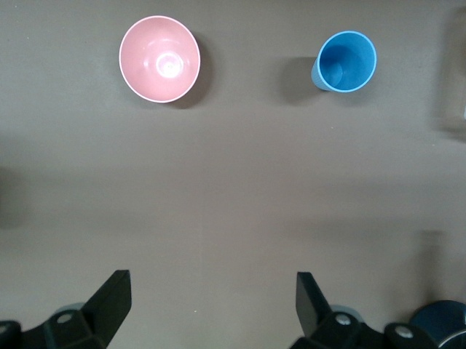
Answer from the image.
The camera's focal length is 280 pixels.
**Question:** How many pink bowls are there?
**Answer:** There is one pink bowl.

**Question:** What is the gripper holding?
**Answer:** The gripper isn't holding anything.

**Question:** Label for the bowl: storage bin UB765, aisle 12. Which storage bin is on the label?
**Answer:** UB765

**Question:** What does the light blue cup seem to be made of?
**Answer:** Probably plastic.

**Question:** Ignoring left-right and up-down, how far ahead of the fingers along the approach axis is the blue cup at (x=345, y=61), in centimeters?
**Answer:** I'd say 33.3 centimetres.

